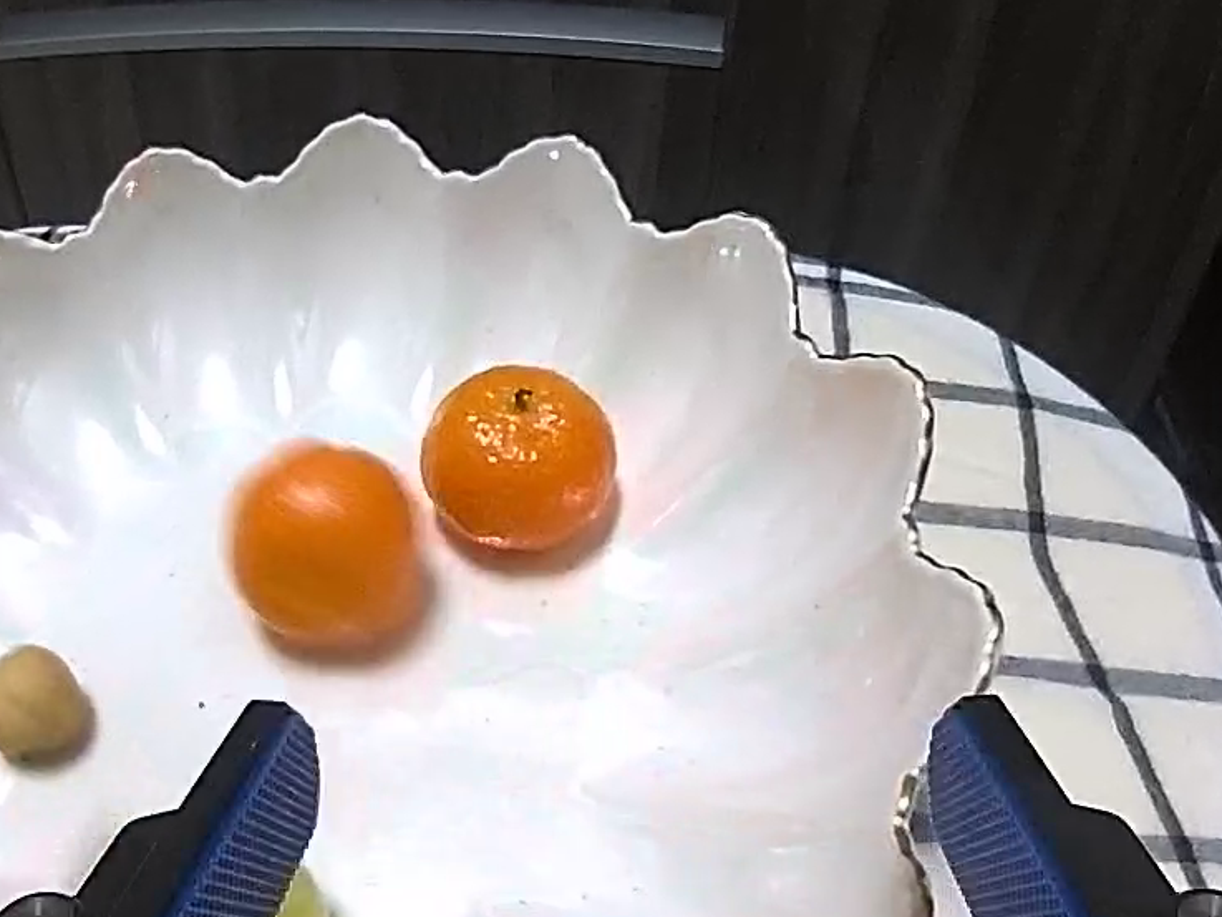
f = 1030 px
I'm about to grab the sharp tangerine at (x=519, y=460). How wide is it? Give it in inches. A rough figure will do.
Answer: 2 inches
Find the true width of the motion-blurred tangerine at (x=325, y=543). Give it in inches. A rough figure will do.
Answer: 2 inches
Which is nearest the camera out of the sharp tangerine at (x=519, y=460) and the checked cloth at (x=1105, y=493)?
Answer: The sharp tangerine
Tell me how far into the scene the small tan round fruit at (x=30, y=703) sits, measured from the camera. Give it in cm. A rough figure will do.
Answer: 20 centimeters
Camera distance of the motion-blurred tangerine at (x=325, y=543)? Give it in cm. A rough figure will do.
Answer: 21 centimeters
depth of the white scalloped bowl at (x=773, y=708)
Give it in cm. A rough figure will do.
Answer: 21 centimeters
